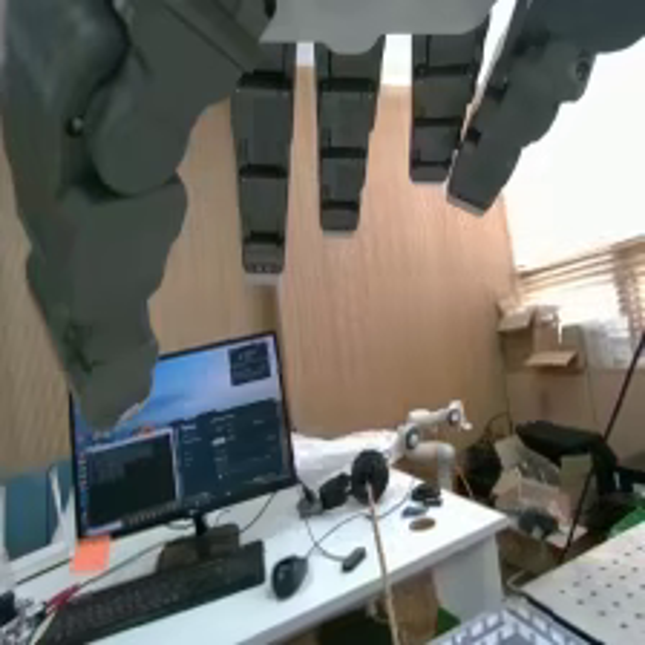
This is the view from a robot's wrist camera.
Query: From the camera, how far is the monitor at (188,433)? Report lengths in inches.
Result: roughly 40.9 inches
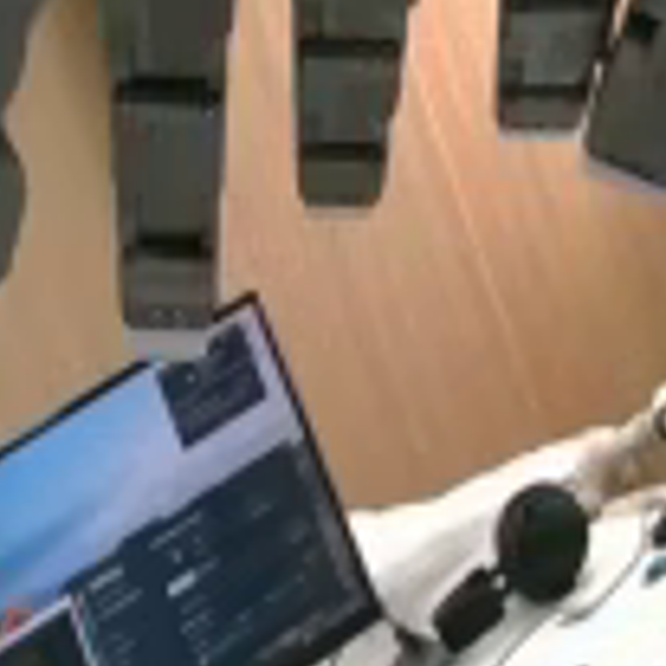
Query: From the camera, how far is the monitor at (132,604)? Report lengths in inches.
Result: roughly 34.9 inches
